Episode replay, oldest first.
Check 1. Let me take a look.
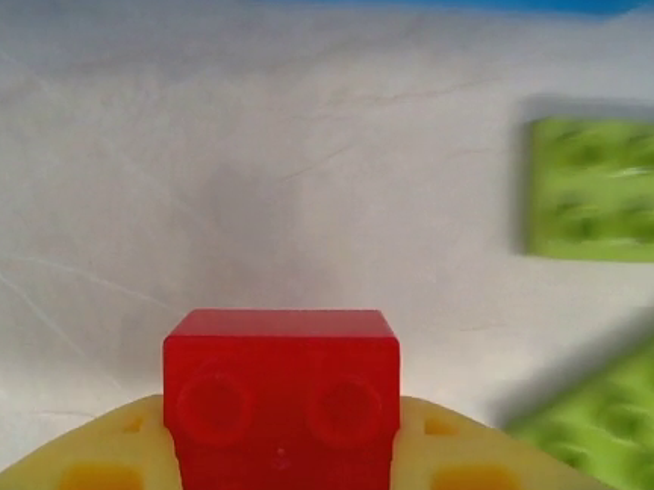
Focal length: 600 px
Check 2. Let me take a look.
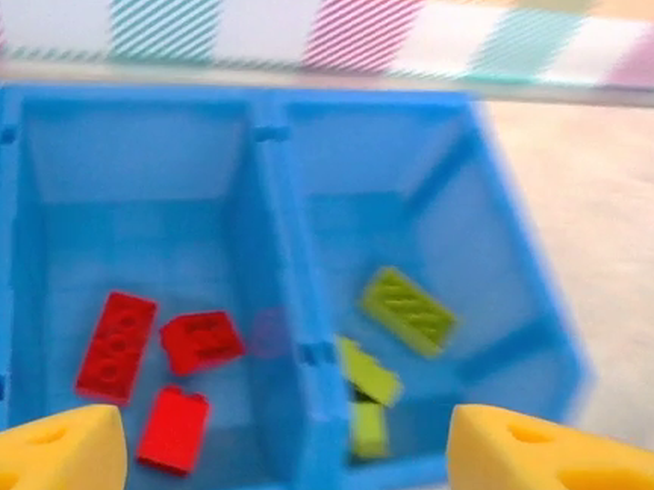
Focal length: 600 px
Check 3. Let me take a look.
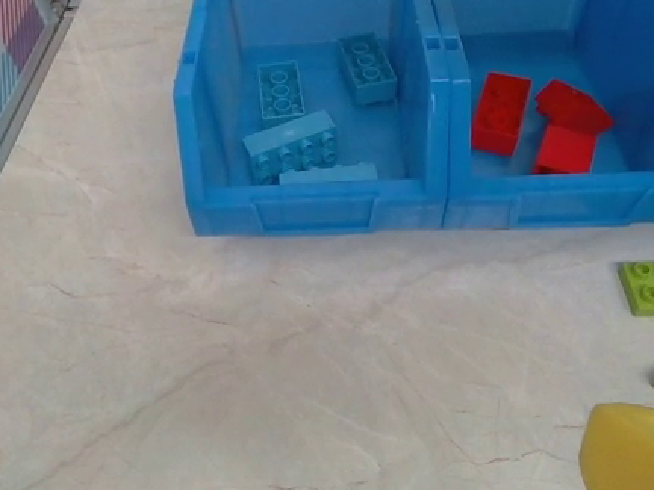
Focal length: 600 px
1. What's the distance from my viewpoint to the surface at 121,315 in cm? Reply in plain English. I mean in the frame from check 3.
I'd estimate 36.8 centimetres.
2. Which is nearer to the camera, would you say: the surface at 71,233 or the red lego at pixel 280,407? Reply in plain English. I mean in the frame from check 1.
The red lego at pixel 280,407.
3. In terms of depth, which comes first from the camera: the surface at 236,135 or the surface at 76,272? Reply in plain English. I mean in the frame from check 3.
The closer one is the surface at 76,272.
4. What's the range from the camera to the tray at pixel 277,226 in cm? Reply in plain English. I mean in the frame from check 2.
Somewhere near 32.6 centimetres.
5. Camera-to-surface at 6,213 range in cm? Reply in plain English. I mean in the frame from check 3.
Somewhere near 41.8 centimetres.
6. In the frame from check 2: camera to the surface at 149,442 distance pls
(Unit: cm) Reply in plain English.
It's roughly 32.6 centimetres from the lens.
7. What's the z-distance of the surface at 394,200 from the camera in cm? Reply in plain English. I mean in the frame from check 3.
The camera is 34.7 centimetres from the surface at 394,200.
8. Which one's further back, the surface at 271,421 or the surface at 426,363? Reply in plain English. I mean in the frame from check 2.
The more distant is the surface at 426,363.
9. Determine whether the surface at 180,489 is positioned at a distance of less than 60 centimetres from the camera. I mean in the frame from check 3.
Yep.
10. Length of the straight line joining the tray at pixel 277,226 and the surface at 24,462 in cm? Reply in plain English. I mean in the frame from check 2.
I'd say 25.9 centimetres.
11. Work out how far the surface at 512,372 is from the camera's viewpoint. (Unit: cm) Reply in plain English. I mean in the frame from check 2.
38.5 centimetres.
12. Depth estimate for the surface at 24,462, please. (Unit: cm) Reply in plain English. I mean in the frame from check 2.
Looks like 7.0 centimetres.
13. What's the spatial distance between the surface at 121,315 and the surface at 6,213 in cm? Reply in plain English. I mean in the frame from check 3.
They're about 13.5 centimetres apart.
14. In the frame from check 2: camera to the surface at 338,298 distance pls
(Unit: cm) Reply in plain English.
Close to 44.0 centimetres.
